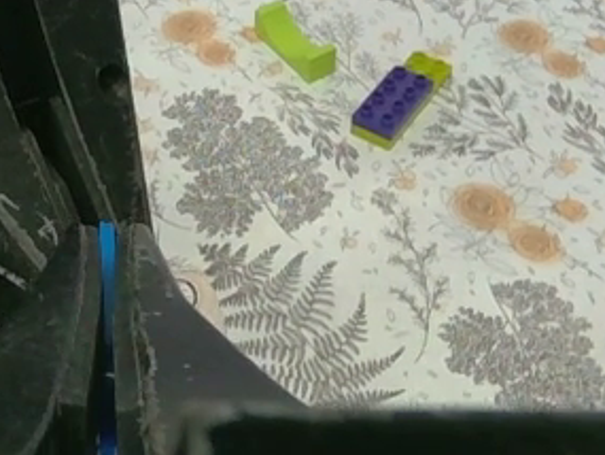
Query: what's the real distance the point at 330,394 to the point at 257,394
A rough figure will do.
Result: 49 centimeters
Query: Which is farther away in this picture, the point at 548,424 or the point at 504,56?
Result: The point at 504,56
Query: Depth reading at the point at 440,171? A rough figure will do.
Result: 67 centimeters
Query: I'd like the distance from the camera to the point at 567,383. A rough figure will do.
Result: 57 centimeters
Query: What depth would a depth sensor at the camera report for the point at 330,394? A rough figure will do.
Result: 56 centimeters
